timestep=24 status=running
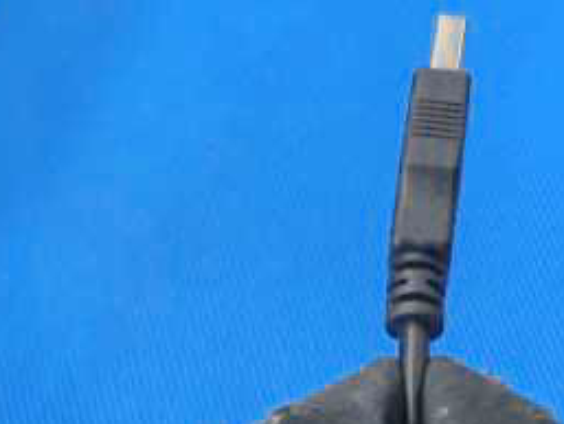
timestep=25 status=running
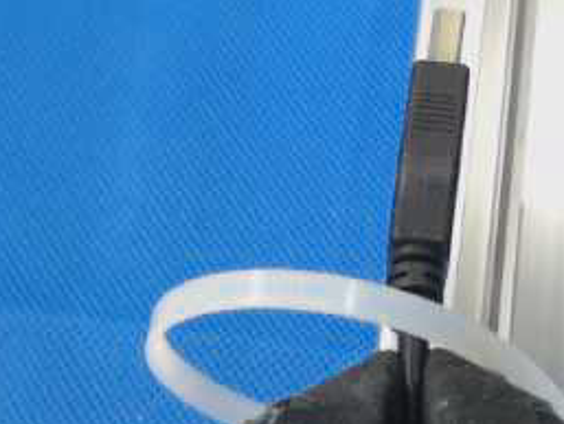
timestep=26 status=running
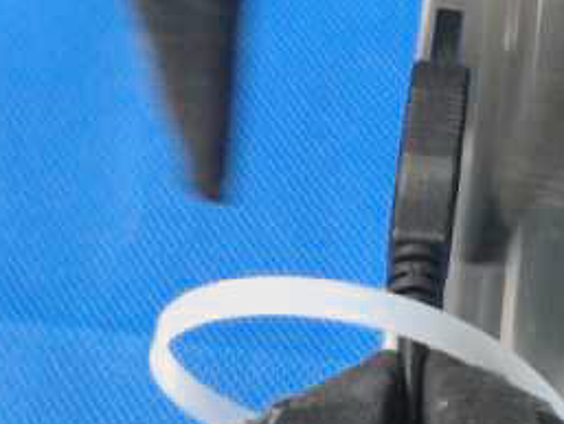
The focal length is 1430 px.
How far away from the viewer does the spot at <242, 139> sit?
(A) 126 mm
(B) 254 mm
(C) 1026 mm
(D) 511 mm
B

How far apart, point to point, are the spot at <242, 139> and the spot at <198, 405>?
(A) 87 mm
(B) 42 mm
A

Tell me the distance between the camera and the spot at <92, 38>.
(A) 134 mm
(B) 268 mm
B

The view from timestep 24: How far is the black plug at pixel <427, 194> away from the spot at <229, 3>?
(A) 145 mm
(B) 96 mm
A

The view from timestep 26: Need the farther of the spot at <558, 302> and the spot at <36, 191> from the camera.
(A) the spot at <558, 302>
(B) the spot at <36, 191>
B

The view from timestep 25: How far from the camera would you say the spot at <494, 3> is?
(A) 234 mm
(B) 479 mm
A

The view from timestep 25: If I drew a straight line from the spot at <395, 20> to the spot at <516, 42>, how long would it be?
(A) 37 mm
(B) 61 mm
A

